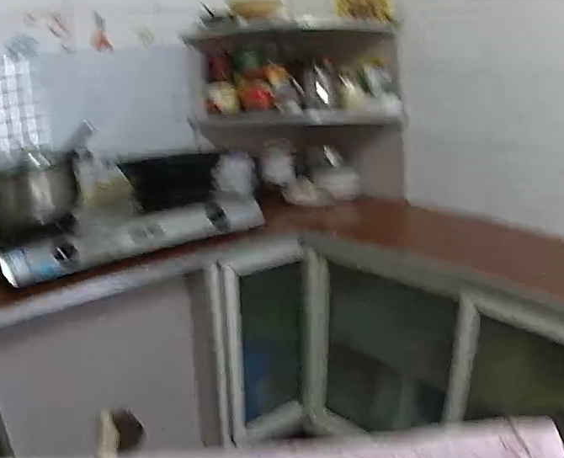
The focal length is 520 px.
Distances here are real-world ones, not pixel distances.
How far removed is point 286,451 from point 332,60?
5.468 feet

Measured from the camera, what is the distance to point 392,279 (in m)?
1.255

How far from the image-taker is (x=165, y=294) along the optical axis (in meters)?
1.262

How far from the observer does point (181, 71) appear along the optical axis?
1.813 meters

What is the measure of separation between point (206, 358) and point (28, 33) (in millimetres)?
1142

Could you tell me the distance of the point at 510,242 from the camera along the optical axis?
136.4 centimetres

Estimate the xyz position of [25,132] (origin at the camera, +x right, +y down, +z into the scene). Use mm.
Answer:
(-762, -331, 1448)

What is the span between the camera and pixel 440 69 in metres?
1.665

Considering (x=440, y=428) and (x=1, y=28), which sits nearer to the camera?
(x=440, y=428)

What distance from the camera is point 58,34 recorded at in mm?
1480

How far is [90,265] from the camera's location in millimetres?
1115

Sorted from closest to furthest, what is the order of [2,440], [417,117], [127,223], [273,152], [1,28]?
[2,440] < [127,223] < [1,28] < [417,117] < [273,152]

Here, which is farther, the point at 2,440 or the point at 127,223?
the point at 127,223

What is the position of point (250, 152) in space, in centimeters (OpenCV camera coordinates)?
(-11.2, -29.1, 196.4)

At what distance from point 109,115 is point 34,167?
1.902ft

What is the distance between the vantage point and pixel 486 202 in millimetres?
1635

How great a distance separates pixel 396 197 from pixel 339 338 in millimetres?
657

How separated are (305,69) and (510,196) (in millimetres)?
841

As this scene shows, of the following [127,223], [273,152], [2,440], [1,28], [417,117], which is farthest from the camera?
[273,152]

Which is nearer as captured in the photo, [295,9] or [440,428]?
[440,428]

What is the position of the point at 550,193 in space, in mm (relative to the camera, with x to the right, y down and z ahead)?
(830, -153, 1460)

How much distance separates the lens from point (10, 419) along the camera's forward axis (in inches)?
38.26

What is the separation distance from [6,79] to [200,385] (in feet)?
3.597
